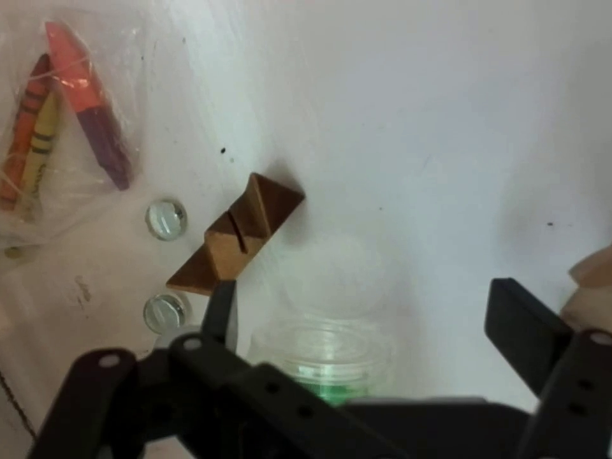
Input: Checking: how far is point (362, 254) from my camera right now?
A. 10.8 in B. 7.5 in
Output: B
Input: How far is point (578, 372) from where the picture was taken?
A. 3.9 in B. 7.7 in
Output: A
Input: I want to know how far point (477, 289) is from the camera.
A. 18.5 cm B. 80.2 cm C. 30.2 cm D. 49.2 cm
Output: A
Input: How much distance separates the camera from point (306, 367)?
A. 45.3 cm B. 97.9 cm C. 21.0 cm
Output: C
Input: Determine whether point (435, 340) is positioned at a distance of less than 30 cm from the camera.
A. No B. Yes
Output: B
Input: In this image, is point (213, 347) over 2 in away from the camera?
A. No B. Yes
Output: B
